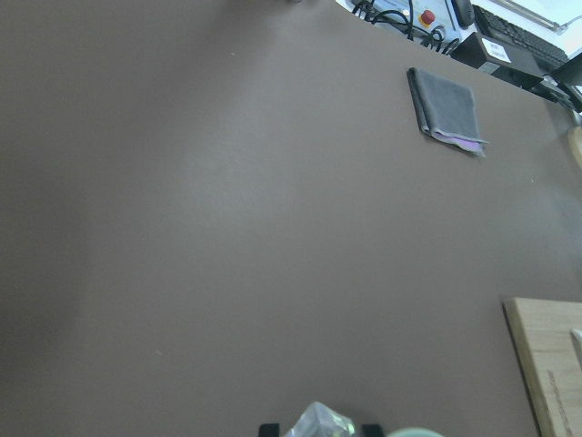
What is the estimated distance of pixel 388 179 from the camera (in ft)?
1.644

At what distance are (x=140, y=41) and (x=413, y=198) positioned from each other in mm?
342

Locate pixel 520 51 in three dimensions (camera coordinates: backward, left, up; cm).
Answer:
(-100.9, -54.9, 40.6)

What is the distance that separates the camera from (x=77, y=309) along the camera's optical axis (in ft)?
0.923

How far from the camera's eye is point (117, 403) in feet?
0.884

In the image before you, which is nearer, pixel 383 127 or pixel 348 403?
pixel 348 403

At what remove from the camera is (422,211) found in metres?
0.506

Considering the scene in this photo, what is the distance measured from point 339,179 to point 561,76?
67.6 cm

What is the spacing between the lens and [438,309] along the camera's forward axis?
45.1 centimetres

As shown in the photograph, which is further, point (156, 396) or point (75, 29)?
point (75, 29)

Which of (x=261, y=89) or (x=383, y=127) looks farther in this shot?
(x=383, y=127)

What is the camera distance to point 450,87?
0.649 meters

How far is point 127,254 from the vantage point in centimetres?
31.3

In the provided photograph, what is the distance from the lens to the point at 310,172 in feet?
1.451

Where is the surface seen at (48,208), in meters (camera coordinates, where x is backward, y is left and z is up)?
(-0.300, 0.172, 0.009)

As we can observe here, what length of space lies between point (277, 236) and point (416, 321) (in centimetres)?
16.9

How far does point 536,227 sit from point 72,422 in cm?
63.0

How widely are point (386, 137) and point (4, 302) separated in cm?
43.3

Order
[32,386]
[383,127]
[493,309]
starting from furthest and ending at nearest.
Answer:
[383,127]
[493,309]
[32,386]

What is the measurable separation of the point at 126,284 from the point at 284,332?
0.130m

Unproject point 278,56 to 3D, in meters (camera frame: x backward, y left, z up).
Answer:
(-0.497, 0.015, 0.192)

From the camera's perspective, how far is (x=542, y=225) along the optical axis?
634 mm

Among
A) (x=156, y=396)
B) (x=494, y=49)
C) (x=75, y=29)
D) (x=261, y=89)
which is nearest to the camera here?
(x=156, y=396)
